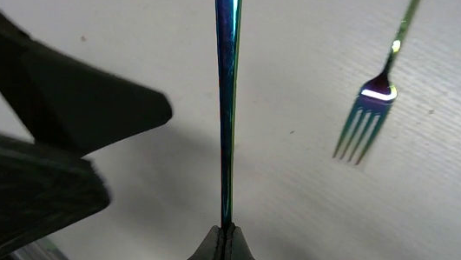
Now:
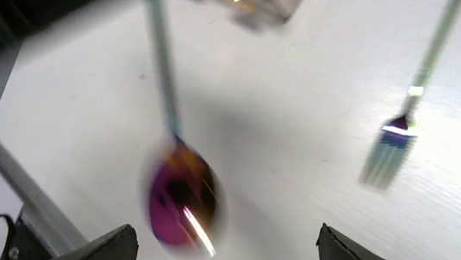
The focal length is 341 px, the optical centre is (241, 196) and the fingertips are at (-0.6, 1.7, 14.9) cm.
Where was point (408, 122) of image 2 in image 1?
[388, 83]
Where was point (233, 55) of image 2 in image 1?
[183, 10]
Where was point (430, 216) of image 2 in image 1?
[411, 194]
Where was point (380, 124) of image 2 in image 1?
[355, 87]
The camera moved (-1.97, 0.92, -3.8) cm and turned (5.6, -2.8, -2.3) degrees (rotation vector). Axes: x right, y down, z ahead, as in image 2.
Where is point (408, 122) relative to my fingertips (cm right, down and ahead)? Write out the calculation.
Same point in image 1: (388, 83)
Lens distortion: small
Without the rotation = (388, 83) rotated by (-5.6, 2.8, 2.3) degrees = (408, 123)
Shift in y = 123 − 122 = 1 px, too small to triangulate
Depth ≈ 26.4 cm
Right of the camera = (x − centre x) × depth ÷ focal length = (408 − 241) × 26.4 ÷ 341 = 12.9 cm
Down from the camera = (y − centre y) × depth ÷ focal length = (122 − 196) × 26.4 ÷ 341 = -5.7 cm
Offset = (right, down, depth) − fingertips = (12.9, -5.7, 26.4) − (-0.6, 1.7, 14.9) = (13.5, -7.4, 11.5) cm
Would the fingertips close on that exact spot? no
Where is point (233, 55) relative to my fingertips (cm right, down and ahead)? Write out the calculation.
Same point in image 1: (183, 10)
Lens distortion: small
Without the rotation = (183, 10) rotated by (-5.6, 2.8, 2.3) degrees = (209, 50)
Shift in x = 209 − 233 = -24 px
Pixels from centre = 209 − 241 = -32 px
Depth = (focal length × move right − pixels from centre × move ahead) ÷ shift = (341 × (-1.97) − (-32) × (-3.8)) ÷ (-24) = (-671.77 − 121.6) ÷ (-24) = -793.37 ÷ (-24) = 33.1 cm
Right of the camera = (x − centre x) × depth ÷ focal length = (233 − 241) × 33.1 ÷ 341 = -0.8 cm
Down from the camera = (y − centre y) × depth ÷ focal length = (55 − 196) × 33.1 ÷ 341 = -13.7 cm
Offset = (right, down, depth) − fingertips = (-0.8, -13.7, 33.1) − (-0.6, 1.7, 14.9) = (-0.2, -15.4, 18.2) cm
Would the fingertips close on that exact spot? no
